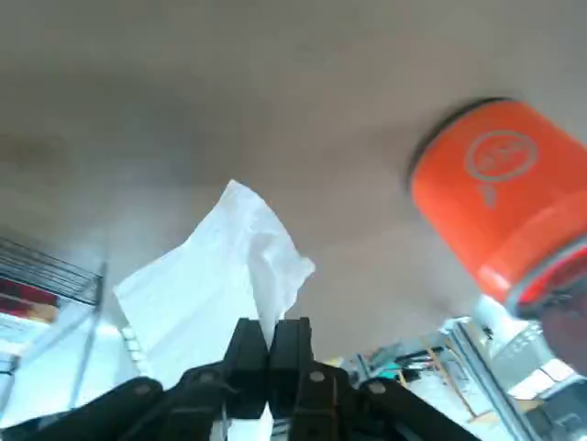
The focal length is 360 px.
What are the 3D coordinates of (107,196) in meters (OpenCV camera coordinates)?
(-0.204, -0.030, 0.381)

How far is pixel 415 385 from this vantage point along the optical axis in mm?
3118

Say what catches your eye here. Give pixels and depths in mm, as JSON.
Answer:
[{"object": "white tissue", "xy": [215, 276], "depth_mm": 189}]

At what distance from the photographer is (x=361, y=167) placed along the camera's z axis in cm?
44.7

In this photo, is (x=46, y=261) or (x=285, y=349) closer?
(x=285, y=349)

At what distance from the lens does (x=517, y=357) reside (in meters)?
2.43

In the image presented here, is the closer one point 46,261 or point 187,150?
point 187,150

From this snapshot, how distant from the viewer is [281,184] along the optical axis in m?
0.43

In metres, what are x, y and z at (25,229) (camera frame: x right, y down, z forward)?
(-0.295, 0.005, 0.382)

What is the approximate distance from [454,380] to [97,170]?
3458mm

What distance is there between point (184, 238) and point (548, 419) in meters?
2.78

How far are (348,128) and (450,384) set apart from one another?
10.685 ft

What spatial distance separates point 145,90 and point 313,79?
0.16m

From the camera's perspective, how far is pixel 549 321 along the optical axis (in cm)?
38.7

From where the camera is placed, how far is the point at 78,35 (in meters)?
0.28

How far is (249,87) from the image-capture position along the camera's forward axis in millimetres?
339

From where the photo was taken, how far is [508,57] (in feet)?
1.28

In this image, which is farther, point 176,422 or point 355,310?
point 355,310
